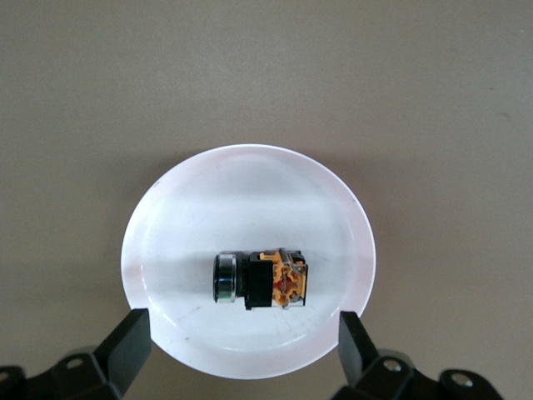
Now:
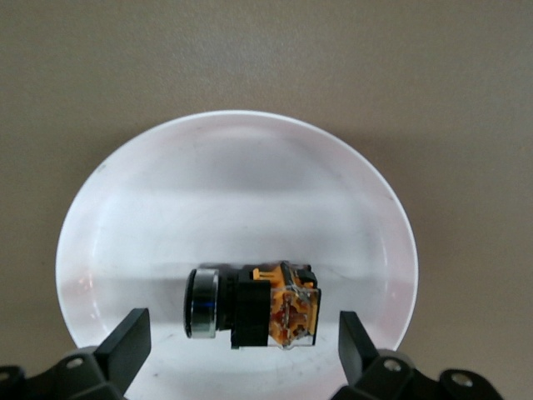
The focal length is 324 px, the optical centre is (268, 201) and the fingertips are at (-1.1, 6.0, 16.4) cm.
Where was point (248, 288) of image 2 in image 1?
[257, 266]
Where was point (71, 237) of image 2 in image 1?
[131, 235]
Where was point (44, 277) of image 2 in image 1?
[105, 264]
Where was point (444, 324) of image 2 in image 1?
[398, 293]
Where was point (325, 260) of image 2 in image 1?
[310, 246]
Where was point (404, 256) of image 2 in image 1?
[366, 242]
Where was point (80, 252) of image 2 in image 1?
[135, 245]
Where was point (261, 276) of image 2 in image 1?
[266, 257]
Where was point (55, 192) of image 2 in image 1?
[116, 203]
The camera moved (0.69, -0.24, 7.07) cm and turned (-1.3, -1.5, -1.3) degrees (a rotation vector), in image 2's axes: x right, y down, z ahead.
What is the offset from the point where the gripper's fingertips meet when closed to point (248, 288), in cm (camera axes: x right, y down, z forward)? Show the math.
In image 1: (257, 266)
Lens distortion: small
Without the rotation = (257, 266) rotated by (1.3, 1.5, 1.3) degrees = (264, 258)
Shift in y = 258 - 288 = -30 px
Pixels from centre = 258 - 201 = 57 px
Depth = (focal length × move down - pixels from centre × move ahead) / shift = (324 × (-0.24) - 57 × 7.07) / (-30) = (-77.76 - 402.99) / (-30) = -480.75 / (-30) = 16.0 cm
Right of the camera = (x - centre x) × depth / focal length = (248 - 268) × 16.0 / 324 = -1.0 cm
Down from the camera = (y - centre y) × depth / focal length = (288 - 201) × 16.0 / 324 = 4.3 cm
From the fingertips = (right, down, depth) - fingertips = (-1.0, 4.3, 16.0) - (-1.1, 6.0, 16.4) = (0.1, -1.7, -0.4) cm
Would the fingertips close on that exact spot? maybe
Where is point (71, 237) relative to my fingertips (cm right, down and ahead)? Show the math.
In image 1: (131, 235)
Lens distortion: small
Without the rotation = (131, 235) rotated by (1.3, 1.5, 1.3) degrees = (141, 224)
Shift in x = 141 - 71 = 70 px
Pixels from centre = 141 - 268 = -127 px
Depth = (focal length × move right - pixels from centre × move ahead) / shift = (324 × 0.69 - (-127) × 7.07) / 70 = (223.56 - (-897.89)) / 70 = 1121.45 / 70 = 16.0 cm
Right of the camera ≈ -9.9 cm
Down from the camera ≈ 1.8 cm
From the fingertips = (right, down, depth) - fingertips = (-9.9, 1.8, 16.0) - (-1.1, 6.0, 16.4) = (-8.8, -4.2, -0.4) cm
Would the fingertips close on that exact spot? no
